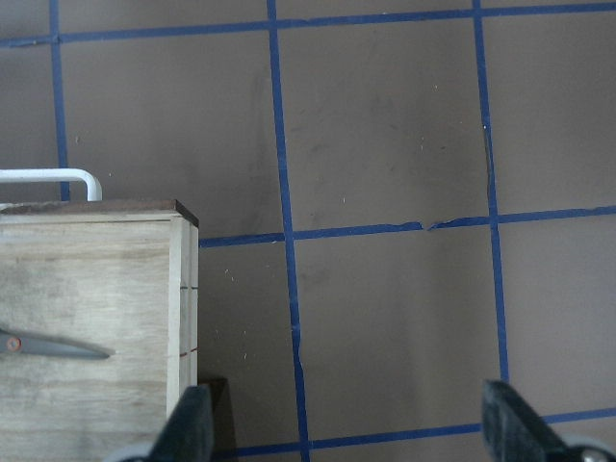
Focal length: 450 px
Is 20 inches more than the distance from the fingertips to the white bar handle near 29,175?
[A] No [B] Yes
[B] Yes
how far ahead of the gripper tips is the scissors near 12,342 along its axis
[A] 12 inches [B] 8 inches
[B] 8 inches
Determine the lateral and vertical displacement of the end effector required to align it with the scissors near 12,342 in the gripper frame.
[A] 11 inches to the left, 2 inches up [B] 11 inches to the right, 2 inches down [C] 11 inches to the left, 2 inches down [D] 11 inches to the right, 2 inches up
[C] 11 inches to the left, 2 inches down
